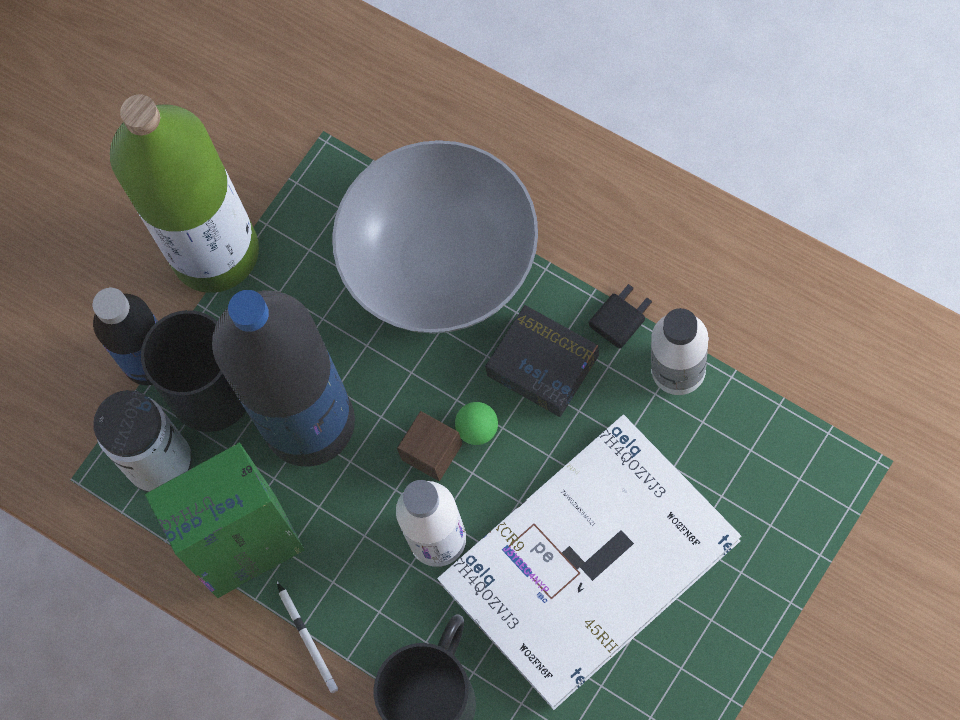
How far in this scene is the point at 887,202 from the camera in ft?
8.889

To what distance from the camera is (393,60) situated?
2028mm

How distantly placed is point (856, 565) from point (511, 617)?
1.031 feet

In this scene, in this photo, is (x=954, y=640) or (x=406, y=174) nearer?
(x=954, y=640)

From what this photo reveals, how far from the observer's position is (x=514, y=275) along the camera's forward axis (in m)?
1.912

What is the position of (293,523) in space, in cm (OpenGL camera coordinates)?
(-17.3, -15.1, -188.0)

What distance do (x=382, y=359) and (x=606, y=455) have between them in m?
0.236

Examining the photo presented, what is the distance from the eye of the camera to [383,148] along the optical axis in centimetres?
199.8

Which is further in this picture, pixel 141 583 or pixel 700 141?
pixel 700 141

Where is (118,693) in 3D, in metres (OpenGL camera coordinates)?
(-0.459, -0.423, -2.578)

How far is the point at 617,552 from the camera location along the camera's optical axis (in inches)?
71.95

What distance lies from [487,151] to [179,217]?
348 millimetres

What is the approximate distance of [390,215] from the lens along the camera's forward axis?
195.8cm

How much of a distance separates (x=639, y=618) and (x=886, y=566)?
0.229 metres

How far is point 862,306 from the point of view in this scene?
1.906 metres

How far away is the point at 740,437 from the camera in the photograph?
187.3 cm

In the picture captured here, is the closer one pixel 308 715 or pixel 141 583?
pixel 141 583
